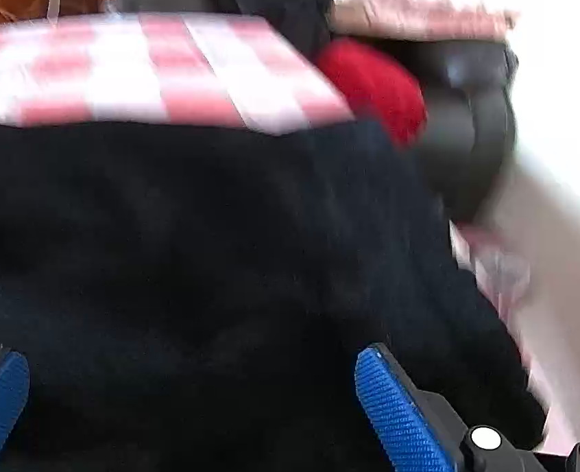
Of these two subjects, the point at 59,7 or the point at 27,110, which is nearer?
the point at 27,110

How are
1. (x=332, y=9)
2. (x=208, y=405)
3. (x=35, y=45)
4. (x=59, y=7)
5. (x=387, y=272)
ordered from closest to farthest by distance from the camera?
(x=208, y=405), (x=387, y=272), (x=35, y=45), (x=332, y=9), (x=59, y=7)

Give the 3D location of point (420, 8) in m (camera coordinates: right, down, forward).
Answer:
(0.293, -0.459, 0.761)

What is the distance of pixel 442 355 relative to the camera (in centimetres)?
15.2

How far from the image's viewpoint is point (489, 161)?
34.73 inches

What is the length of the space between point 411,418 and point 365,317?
75 mm

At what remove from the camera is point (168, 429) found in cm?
11.4

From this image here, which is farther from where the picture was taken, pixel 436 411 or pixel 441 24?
pixel 441 24

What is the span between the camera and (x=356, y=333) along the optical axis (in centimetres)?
15.6

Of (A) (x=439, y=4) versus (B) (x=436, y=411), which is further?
(A) (x=439, y=4)

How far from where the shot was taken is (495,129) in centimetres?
84.9

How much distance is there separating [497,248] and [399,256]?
2.780ft

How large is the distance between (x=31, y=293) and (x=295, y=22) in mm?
674

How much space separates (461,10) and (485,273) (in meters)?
0.547

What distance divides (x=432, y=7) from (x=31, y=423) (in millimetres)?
922

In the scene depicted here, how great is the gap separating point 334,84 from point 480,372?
56.7 centimetres

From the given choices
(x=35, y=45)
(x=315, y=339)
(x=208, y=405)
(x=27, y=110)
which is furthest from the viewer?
(x=35, y=45)

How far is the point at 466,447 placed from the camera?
7.2cm

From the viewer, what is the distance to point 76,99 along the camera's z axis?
290mm

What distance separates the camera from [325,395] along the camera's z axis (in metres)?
0.134

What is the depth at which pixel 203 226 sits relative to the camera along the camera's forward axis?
17.9cm

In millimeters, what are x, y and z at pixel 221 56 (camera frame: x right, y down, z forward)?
(-64, -184, 404)

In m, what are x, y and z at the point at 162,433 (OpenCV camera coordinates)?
(-0.036, 0.059, 0.113)
